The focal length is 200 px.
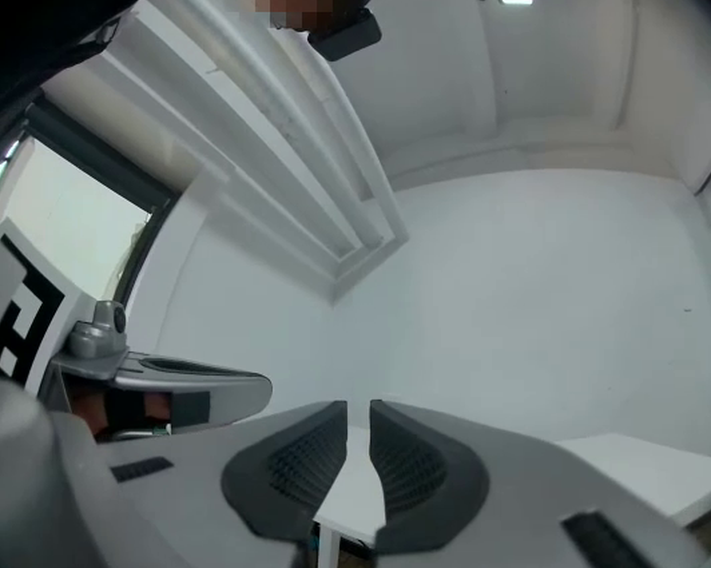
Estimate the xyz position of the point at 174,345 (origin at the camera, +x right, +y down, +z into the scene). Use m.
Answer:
(-0.639, 0.202, 0.547)

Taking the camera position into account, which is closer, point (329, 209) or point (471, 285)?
point (471, 285)

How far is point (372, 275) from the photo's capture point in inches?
54.04

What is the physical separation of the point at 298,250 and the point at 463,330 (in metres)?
1.04

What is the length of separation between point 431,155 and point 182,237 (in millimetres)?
2181

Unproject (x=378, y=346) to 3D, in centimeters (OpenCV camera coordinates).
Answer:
(13.7, 36.6, 113.4)

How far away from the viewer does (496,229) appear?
109.0 cm

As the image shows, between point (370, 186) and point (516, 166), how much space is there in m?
1.43

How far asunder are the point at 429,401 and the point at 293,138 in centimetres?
141.9

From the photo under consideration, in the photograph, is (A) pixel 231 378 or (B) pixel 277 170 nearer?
(A) pixel 231 378

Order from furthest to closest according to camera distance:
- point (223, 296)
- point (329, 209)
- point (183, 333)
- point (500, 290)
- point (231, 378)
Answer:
point (329, 209) > point (500, 290) > point (223, 296) > point (183, 333) > point (231, 378)

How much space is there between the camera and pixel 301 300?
1165mm

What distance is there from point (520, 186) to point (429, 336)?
123.3 cm

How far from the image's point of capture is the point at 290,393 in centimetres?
95.1

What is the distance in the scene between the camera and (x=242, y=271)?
2.839ft

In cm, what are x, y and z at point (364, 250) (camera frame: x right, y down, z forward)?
(6.5, -25.2, 150.9)

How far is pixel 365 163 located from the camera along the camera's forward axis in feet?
3.00

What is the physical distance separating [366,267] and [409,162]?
4.438 feet

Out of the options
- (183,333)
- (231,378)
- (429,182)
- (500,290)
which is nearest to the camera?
(231,378)

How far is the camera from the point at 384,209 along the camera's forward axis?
3.793 feet

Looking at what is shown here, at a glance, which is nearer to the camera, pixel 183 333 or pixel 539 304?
pixel 183 333

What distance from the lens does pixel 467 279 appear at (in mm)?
1054

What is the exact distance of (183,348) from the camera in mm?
575
